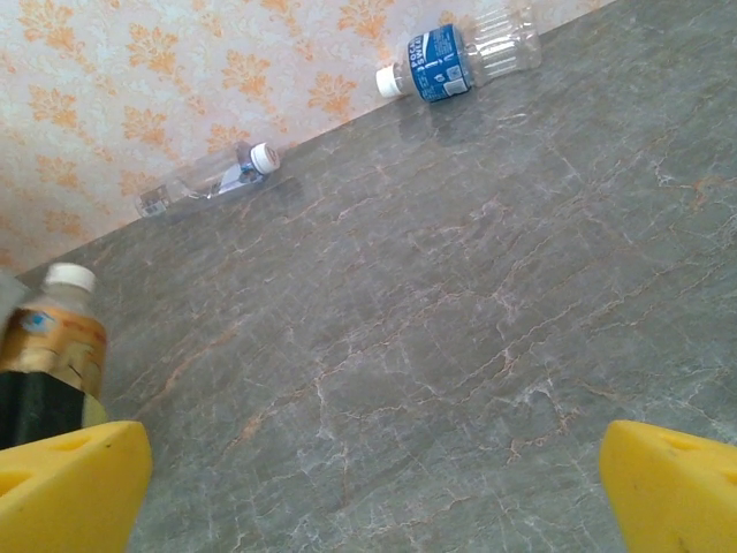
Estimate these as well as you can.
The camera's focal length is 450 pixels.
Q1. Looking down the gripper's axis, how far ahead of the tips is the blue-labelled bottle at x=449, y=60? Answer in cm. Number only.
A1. 40.2

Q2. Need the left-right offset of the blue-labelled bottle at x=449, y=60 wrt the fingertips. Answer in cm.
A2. right 7.2

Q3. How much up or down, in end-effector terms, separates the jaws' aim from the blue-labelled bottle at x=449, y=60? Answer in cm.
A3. up 6.8

